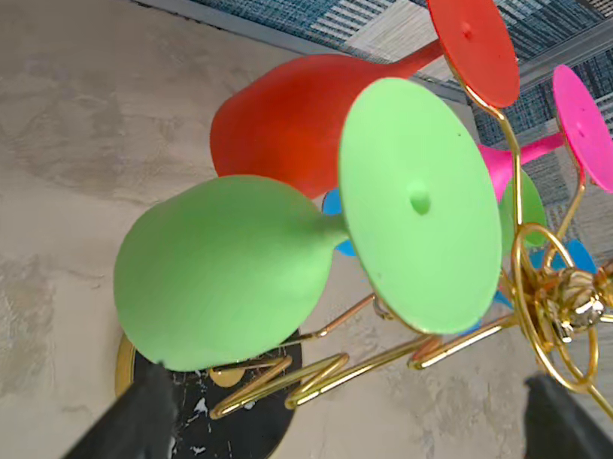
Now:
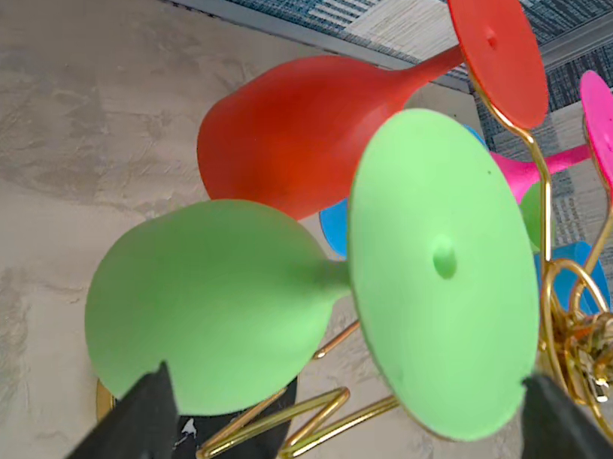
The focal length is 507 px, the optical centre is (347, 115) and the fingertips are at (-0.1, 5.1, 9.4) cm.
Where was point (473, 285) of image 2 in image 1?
[445, 220]
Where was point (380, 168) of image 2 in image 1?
[362, 125]
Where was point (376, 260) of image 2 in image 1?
[361, 198]
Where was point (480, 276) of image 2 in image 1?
[451, 214]
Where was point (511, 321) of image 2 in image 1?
[475, 253]
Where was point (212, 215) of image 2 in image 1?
[221, 188]
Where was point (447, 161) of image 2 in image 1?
[421, 121]
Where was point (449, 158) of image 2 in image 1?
[422, 118]
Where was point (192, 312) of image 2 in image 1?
[208, 267]
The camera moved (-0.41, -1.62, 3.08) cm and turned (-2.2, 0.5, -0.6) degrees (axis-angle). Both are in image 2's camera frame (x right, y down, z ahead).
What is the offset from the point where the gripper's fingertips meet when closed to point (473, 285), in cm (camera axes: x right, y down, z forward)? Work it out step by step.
Same point in image 1: (445, 220)
Lens distortion: small
Without the rotation = (445, 220) rotated by (2.2, -0.5, 0.6) degrees = (439, 201)
Shift in y = 201 - 285 = -84 px
Pixels from centre = 201 - 115 = 86 px
Depth = (focal length * move down - pixels from centre * move ahead) / shift = (507 * (-1.62) - 86 * 3.08) / (-84) = (-821.34 - 264.88) / (-84) = -1086.22 / (-84) = 12.9 cm
Right of the camera ~ 3.3 cm
Down from the camera ~ 4.1 cm
Offset = (right, down, depth) - fingertips = (3.3, 4.1, 12.9) - (-0.1, 5.1, 9.4) = (3.4, -1.0, 3.5) cm
Between the fingers? no
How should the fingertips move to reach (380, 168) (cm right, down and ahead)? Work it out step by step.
Same point in image 1: (362, 125)
Lens distortion: small
Without the rotation = (362, 125) rotated by (2.2, -0.5, 0.6) degrees = (358, 106)
Shift in y = 106 - 168 = -62 px
Pixels from centre = 106 - 115 = -9 px
Depth = (focal length * move down - pixels from centre * move ahead) / shift = (507 * (-1.62) - (-9) * 3.08) / (-62) = (-821.34 - (-27.72)) / (-62) = -793.62 / (-62) = 12.8 cm
Right of the camera = (x - centre x) * depth / focal length = (380 - 347) * 12.8 / 507 = 0.8 cm
Down from the camera = (y - centre y) * depth / focal length = (168 - 115) * 12.8 / 507 = 1.3 cm
Offset = (right, down, depth) - fingertips = (0.8, 1.3, 12.8) - (-0.1, 5.1, 9.4) = (0.9, -3.8, 3.4) cm
Between the fingers? no
